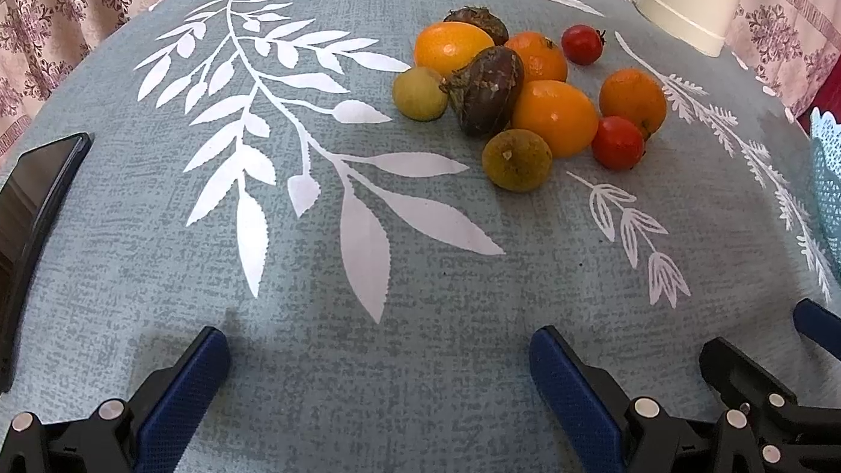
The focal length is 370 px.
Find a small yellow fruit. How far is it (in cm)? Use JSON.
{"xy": [418, 98], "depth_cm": 16.1}
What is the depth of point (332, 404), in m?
0.100
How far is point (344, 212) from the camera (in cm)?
14.0
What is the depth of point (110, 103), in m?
0.200
